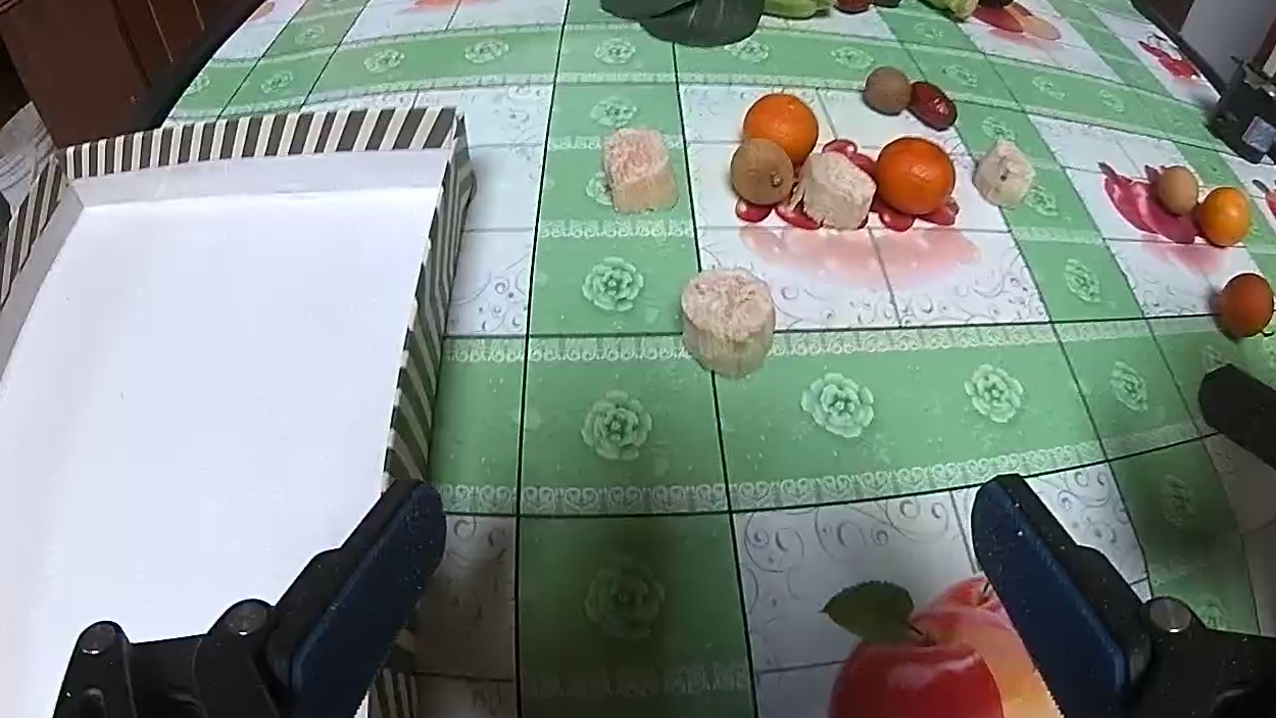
The actual distance between the white tray near (x=178, y=304) and the brown round fruit near (x=763, y=171) is close to 238 mm.
Edge to edge, the brown round fruit near (x=763, y=171) spans 24 mm.
The depth at the brown round fruit near (x=763, y=171) is 228 mm.
